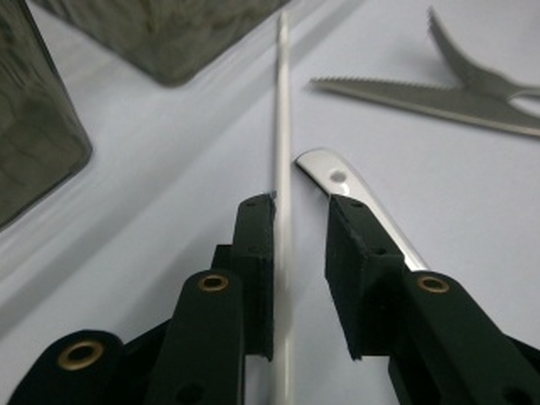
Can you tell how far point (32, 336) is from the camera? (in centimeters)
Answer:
Roughly 11.4 cm
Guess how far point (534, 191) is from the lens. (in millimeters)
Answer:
Roughly 161 mm
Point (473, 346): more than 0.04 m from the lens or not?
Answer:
Yep
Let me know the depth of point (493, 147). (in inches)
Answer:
Roughly 6.7 in
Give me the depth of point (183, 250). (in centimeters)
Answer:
Roughly 13.2 cm
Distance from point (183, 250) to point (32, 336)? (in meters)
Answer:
Roughly 0.053 m
